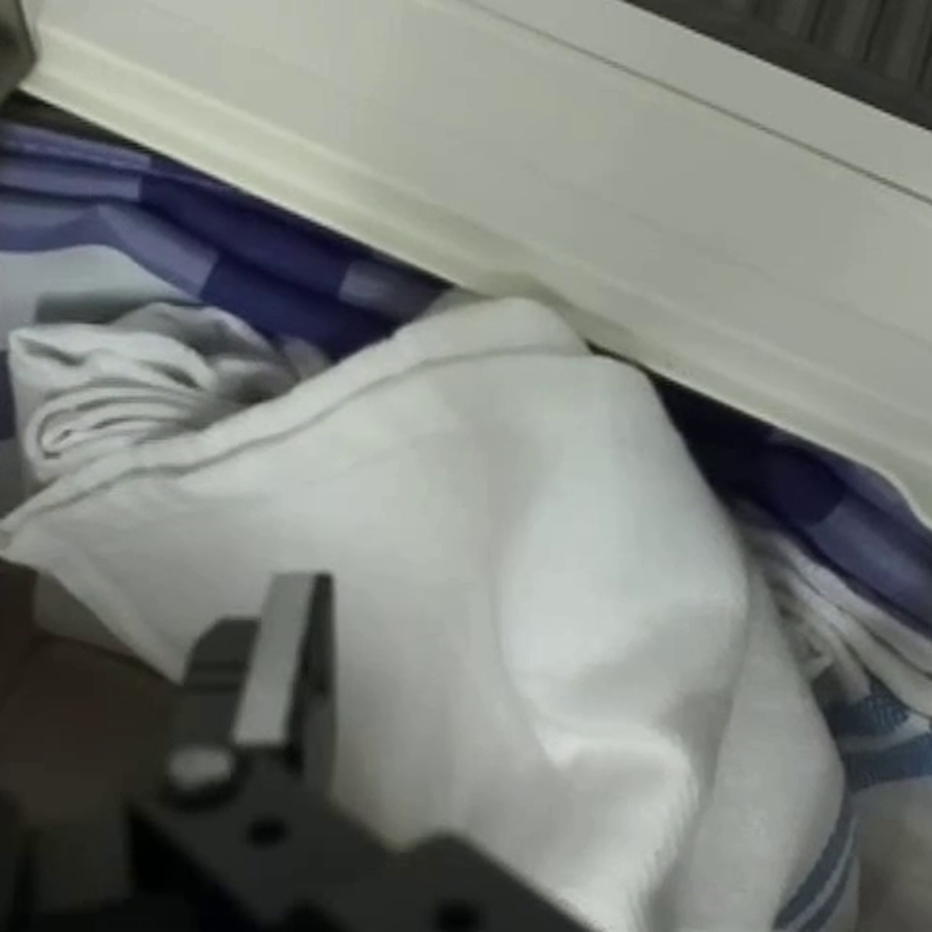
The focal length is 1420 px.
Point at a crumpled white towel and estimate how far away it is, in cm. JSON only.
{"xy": [528, 524], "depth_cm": 23.3}
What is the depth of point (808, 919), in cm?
26.3
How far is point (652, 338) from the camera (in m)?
0.244
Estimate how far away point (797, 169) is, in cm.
25.5
